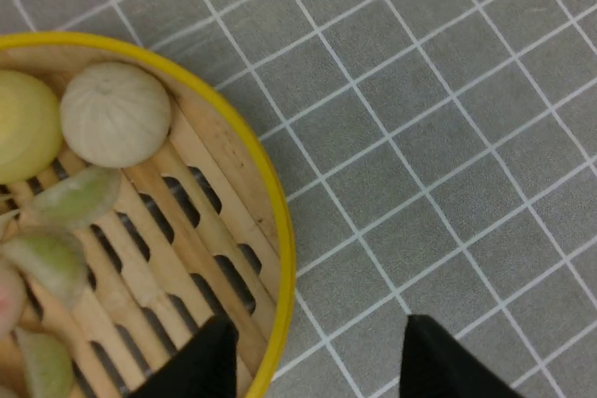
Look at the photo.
Prompt: The pale dumpling near (74, 199), length end to end? [cm] Round it.
Response: 4 centimetres

Prompt: Depth reading at the round yellow-rimmed bamboo steamer near (234, 172)? [cm] Round it.
Response: 27 centimetres

Prompt: Let me know the depth of the pale dumpling near (74, 199). [cm] Round it.
Response: 26 centimetres

Prompt: With the gripper opened to 6 centimetres, will the pale dumpling near (74, 199) fit between the fingers? Answer yes or no.
Response: yes

